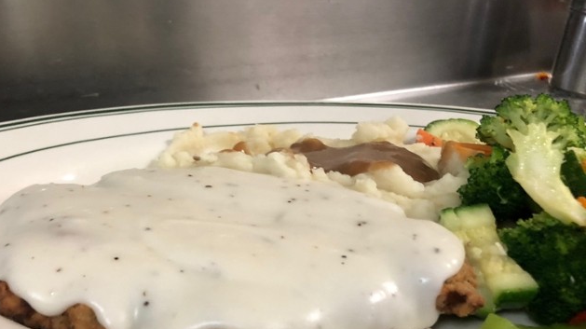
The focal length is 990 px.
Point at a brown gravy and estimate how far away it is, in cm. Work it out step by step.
Position in the image: (363, 158)
Opposite edges: (291, 149), (438, 173)
Span in pixels = sqrt((438 - 291)^2 + (173 - 149)^2) = 149 px
Actual span: about 6.3 cm
Distance = focal length * actual span / span in pixels = 990 * 6.3 / 149 = 41.9 cm
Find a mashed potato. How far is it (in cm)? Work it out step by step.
Position in the image: (297, 164)
Opposite edges: (171, 142), (465, 181)
Span in pixels = sqrt((465 - 171)^2 + (181 - 142)^2) = 297 px
Actual span: about 12.2 cm
Distance = focal length * actual span / span in pixels = 990 * 12.2 / 297 = 40.7 cm
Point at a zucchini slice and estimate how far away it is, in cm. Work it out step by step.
Position in the image: (489, 258)
Opposite edges: (458, 207), (519, 308)
Span in pixels = sqrt((519 - 458)^2 + (308 - 207)^2) = 118 px
Actual span: about 4.2 cm
Distance = focal length * actual span / span in pixels = 990 * 4.2 / 118 = 35.2 cm
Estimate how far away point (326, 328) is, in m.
0.31
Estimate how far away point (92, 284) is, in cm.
31.7
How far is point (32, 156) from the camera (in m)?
0.42
